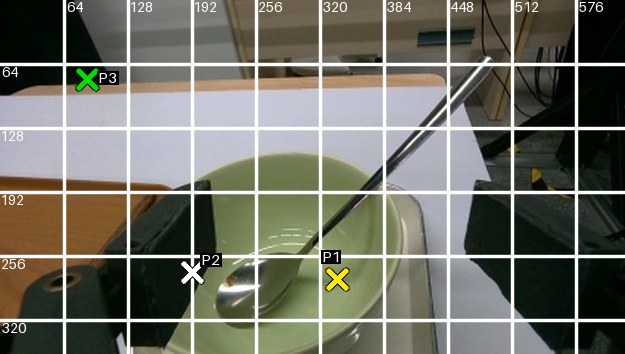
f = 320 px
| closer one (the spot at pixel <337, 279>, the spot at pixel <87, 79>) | The spot at pixel <337, 279>. |
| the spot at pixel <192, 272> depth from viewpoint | 81 mm. |
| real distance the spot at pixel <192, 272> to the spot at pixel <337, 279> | 114 mm. |
